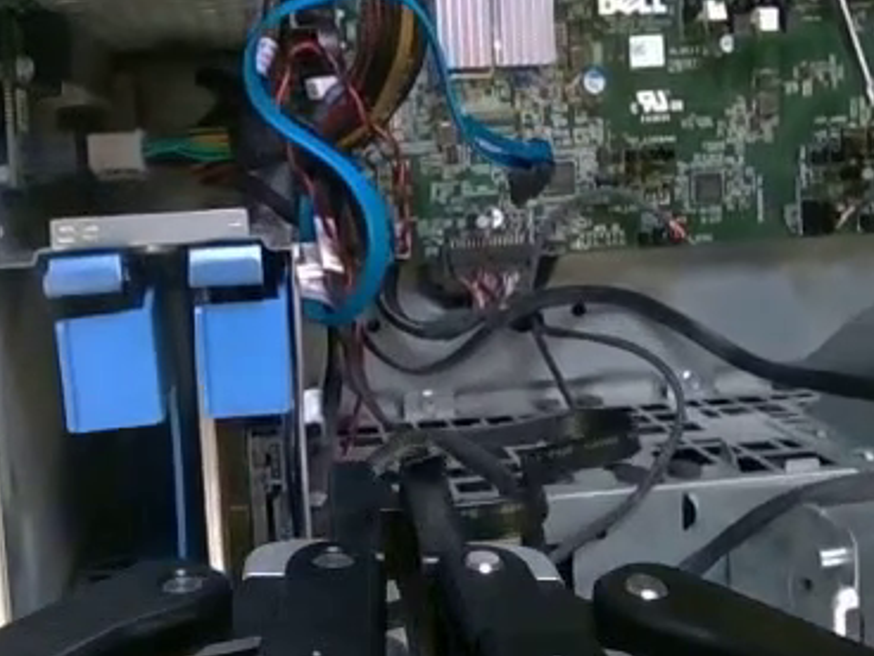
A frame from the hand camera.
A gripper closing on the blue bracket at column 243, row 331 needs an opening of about 21 millimetres.
